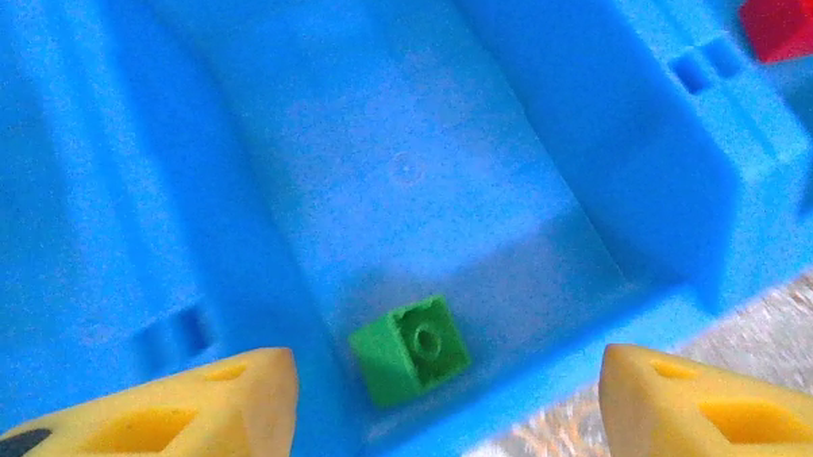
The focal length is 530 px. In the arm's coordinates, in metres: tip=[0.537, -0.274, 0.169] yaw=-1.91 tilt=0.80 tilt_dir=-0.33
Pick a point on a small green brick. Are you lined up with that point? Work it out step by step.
Small green brick: at (408, 350)
Going straight down, the gripper lands at: (449, 373)
Offset right in the image ≈ -0.017 m
Offset up in the image ≈ 0.008 m
Image right, in the arm's axes = (cos(yaw), sin(yaw)) = (cos(-1.91), sin(-1.91)) = (-0.333, -0.943)
Image up, in the arm's axes = (-sin(yaw), cos(yaw)) = (0.943, -0.333)
Move = offset right × image right + offset up × image up = -0.017 × (-0.333, -0.943) + 0.008 × (0.943, -0.333) = (0.013, 0.013) m
Goal = tip + move = (0.537, -0.274) + (0.013, 0.013) = (0.550, -0.261) m
Distance to move = √(0.013² + 0.013²) = 0.018 m
Lined up (within 0.02 m)? 0.018 < 0.02, so yes
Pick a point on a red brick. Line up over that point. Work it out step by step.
Red brick: at (804, 3)
Going straight down, the gripper lands at: (449, 373)
Offset right in the image ≈ 0.154 m
Offset up in the image ≈ 0.148 m
Image right, in the arm's axes = (cos(yaw), sin(yaw)) = (cos(-1.91), sin(-1.91)) = (-0.333, -0.943)
Image up, in the arm's axes = (-sin(yaw), cos(yaw)) = (0.943, -0.333)
Move = offset right × image right + offset up × image up = 0.154 × (-0.333, -0.943) + 0.148 × (0.943, -0.333) = (0.088, -0.195) m
Goal = tip + move = (0.537, -0.274) + (0.088, -0.195) = (0.625, -0.469) m
Distance to move = √(0.088² + (-0.195)²) = 0.214 m
Lined up to begin with (within 0.02 m)? 0.214 ≥ 0.02, so no
